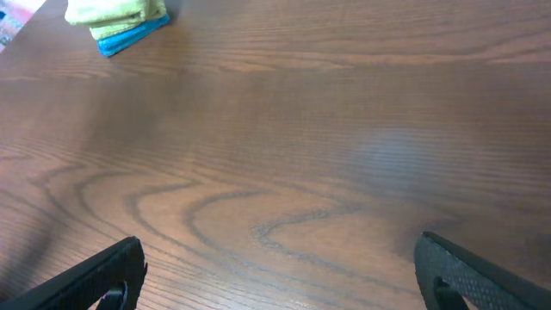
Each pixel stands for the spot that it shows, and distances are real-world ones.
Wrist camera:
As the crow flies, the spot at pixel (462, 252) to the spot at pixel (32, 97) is 0.776 m.
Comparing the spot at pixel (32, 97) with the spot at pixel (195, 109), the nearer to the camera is the spot at pixel (195, 109).
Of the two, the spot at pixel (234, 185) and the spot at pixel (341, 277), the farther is the spot at pixel (234, 185).
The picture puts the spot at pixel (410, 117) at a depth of 0.300 m.
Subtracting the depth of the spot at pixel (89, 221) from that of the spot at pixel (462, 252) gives -0.301 m.
